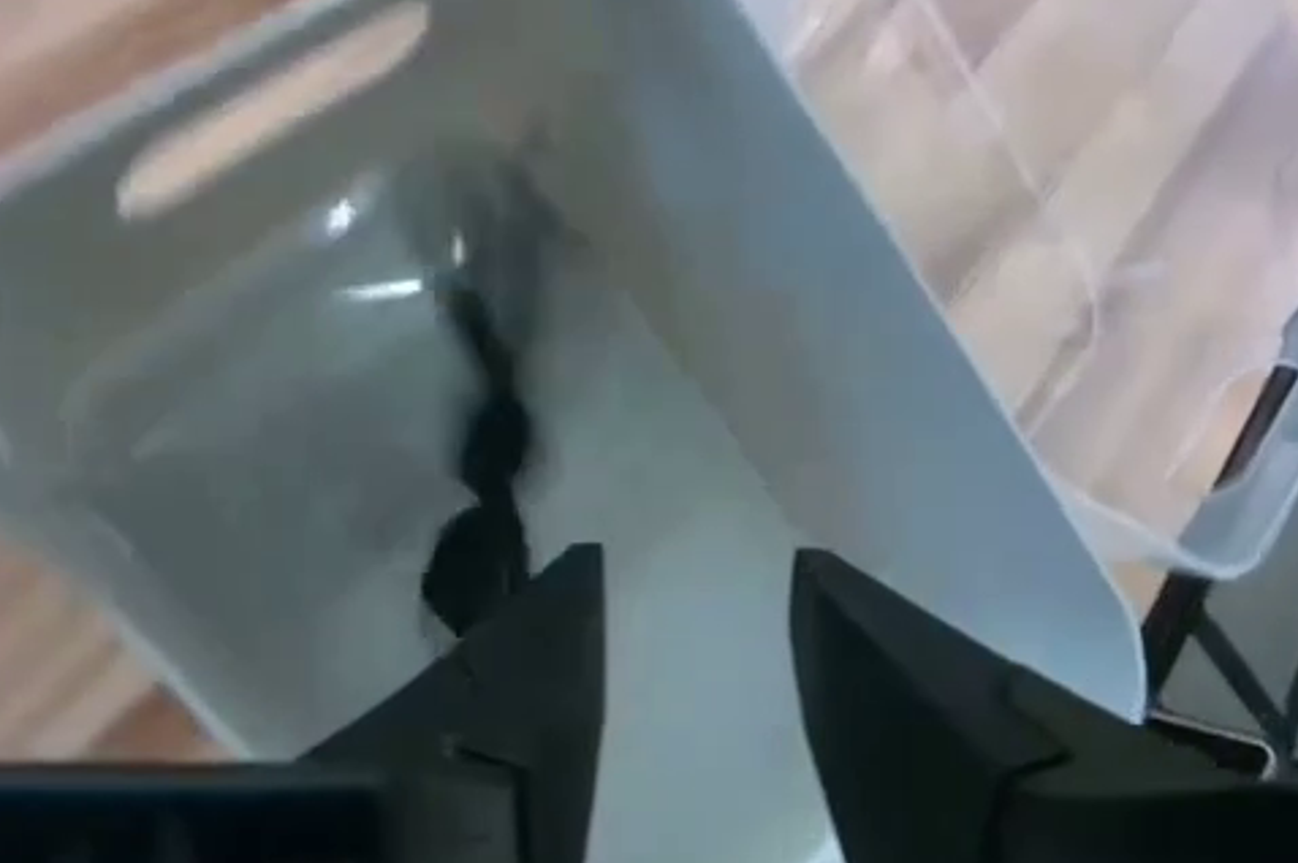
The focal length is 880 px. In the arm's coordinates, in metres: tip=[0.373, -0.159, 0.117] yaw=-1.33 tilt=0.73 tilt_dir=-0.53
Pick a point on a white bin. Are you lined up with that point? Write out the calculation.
White bin: pixel (169, 389)
Spot straight below the gripper: (420, 584)
Gap right in the picture ≈ -0.052 m
Gap up in the picture ≈ 0.040 m
Picture right, in the arm's axes = (cos(yaw), sin(yaw)) = (cos(-1.33), sin(-1.33)) = (0.238, -0.971)
Picture up, in the arm's axes = (-sin(yaw), cos(yaw)) = (0.971, 0.238)
Move = gap right × picture right + gap up × picture up = -0.052 × (0.238, -0.971) + 0.040 × (0.971, 0.238) = (0.026, 0.060) m
Target = tip + move = (0.373, -0.159) + (0.026, 0.060) = (0.399, -0.099) m
Length of the move = √(0.026² + 0.060²) = 0.065 m
Lined up (within 0.02 m)? 0.065 ≥ 0.02, so no
